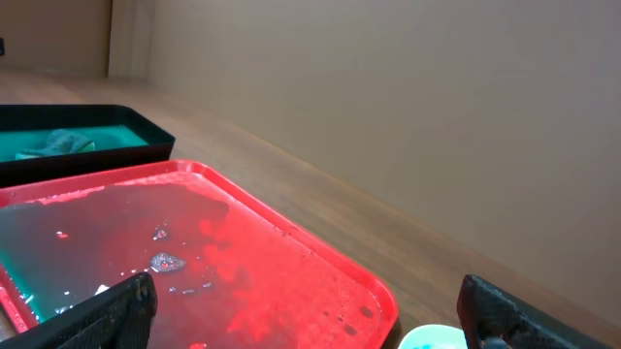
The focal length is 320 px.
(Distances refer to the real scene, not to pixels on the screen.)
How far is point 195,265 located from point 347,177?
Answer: 40.9cm
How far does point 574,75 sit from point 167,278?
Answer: 60.4cm
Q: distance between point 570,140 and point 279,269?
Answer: 47.1cm
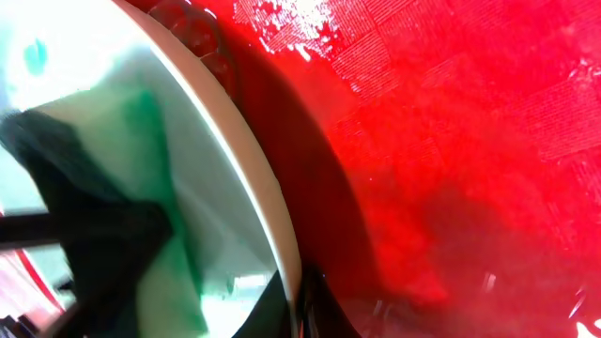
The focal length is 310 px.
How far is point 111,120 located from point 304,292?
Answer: 7.6cm
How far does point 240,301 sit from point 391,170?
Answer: 7.8cm
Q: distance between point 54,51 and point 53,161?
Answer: 5.1cm
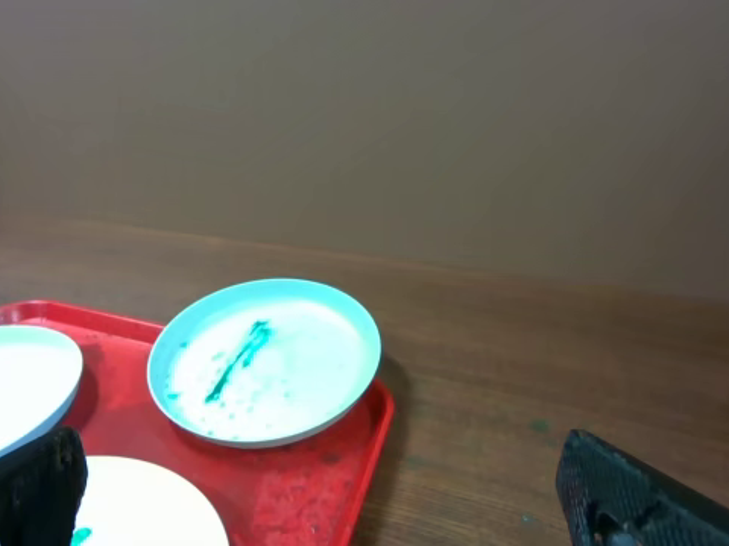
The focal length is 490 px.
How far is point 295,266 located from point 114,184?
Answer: 32.4cm
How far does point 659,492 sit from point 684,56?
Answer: 54.1cm
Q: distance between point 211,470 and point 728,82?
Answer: 56.3cm
